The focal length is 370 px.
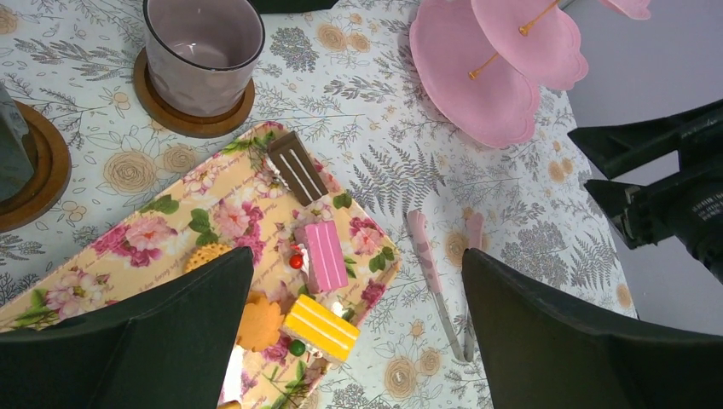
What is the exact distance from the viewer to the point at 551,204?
0.59 m

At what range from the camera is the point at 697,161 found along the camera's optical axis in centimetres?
29.1

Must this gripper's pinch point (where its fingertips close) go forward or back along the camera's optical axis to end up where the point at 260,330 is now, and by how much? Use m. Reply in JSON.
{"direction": "forward", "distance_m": 0.150}

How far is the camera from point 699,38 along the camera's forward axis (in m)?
0.58

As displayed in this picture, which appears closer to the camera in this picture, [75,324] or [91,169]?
[75,324]

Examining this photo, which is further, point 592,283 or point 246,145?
point 592,283

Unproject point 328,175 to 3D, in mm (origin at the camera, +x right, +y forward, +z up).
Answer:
(-37, 389, 34)

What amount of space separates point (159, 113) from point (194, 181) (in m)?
0.07

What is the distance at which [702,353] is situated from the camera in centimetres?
4.6

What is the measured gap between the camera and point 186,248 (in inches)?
12.45

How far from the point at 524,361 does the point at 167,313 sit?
0.291 ft

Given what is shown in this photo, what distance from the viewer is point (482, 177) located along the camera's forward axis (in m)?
0.53

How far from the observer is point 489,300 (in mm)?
118

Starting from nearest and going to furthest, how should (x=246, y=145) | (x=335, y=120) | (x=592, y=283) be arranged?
(x=246, y=145)
(x=335, y=120)
(x=592, y=283)

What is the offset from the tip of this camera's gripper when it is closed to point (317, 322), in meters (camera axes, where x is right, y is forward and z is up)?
(-0.038, 0.172, -0.081)

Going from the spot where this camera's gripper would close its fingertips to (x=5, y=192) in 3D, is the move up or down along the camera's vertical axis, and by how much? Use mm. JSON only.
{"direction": "up", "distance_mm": 29}

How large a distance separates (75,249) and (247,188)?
0.472ft

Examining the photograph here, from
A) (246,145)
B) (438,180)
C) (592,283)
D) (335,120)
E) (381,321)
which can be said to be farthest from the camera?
(592,283)

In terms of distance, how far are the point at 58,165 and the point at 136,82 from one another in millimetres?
99

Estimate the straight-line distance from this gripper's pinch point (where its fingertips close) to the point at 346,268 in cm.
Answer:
24.0

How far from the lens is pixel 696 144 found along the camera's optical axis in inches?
11.10

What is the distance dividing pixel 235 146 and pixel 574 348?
1.111 ft

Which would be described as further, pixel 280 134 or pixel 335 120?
pixel 335 120

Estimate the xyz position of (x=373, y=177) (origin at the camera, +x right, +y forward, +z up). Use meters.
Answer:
(0.013, 0.437, 0.037)

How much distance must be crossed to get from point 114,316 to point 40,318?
262 millimetres

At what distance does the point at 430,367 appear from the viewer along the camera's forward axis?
0.40 metres

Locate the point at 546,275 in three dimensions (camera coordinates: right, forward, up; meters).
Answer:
(0.271, 0.537, -0.099)
